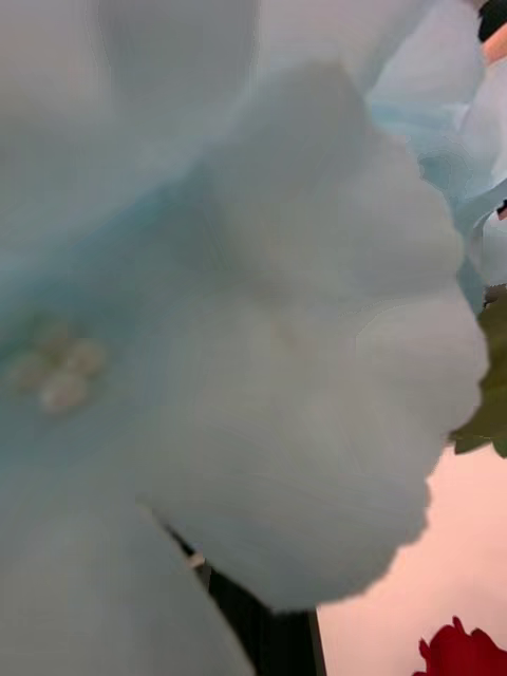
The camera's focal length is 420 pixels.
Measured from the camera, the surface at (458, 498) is 44.6 cm away.
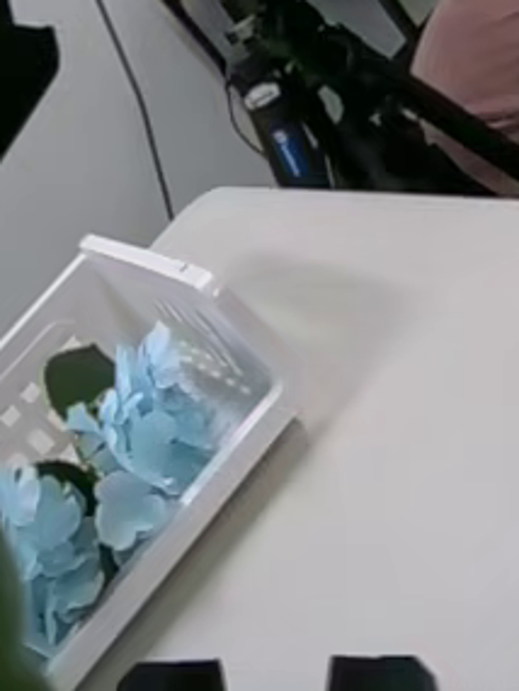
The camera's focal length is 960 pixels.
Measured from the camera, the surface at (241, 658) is 55.0 cm away.
